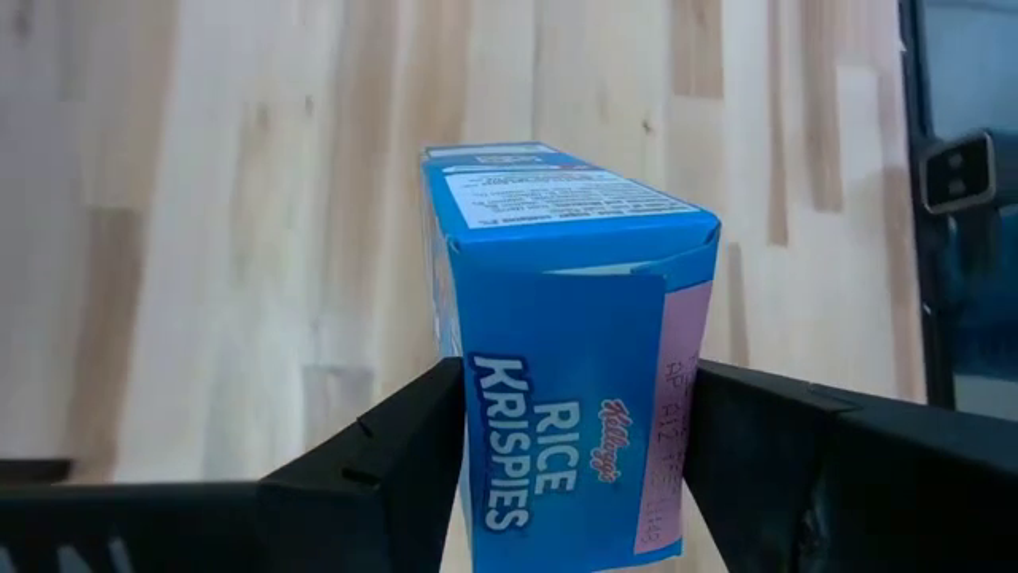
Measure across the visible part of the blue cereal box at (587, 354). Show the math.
Real size ≈ 3.7 cm
Opposite edges: (465, 362), (698, 348)
Size in pixels = √((698 − 465)² + (362 − 348)²) = 233 px
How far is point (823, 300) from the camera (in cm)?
34.9
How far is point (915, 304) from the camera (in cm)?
36.0
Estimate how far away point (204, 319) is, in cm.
29.0
